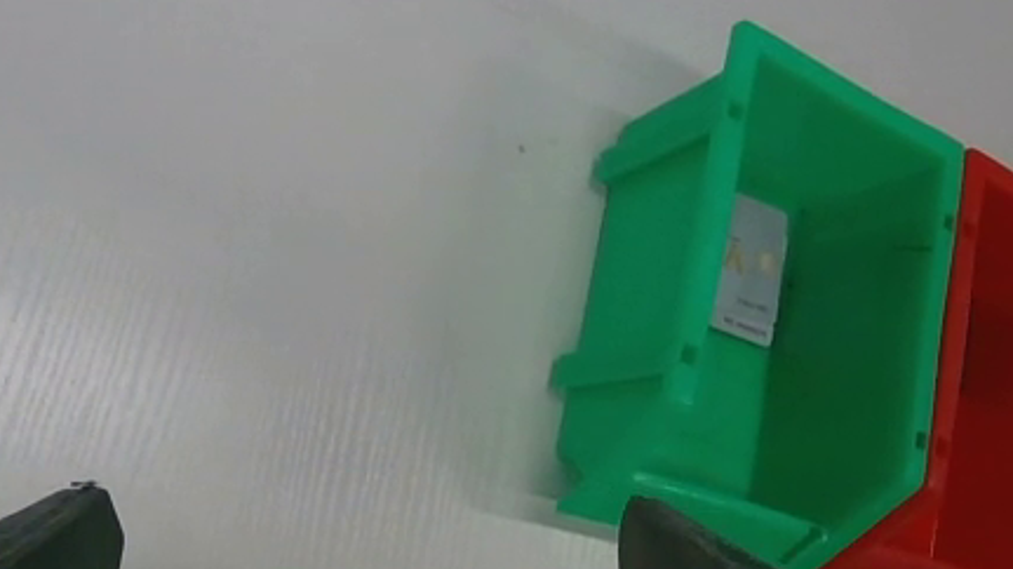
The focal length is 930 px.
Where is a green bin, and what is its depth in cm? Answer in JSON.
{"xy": [746, 384], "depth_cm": 40.1}
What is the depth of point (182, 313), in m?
0.310
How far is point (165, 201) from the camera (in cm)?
31.0
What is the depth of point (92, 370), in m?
0.297
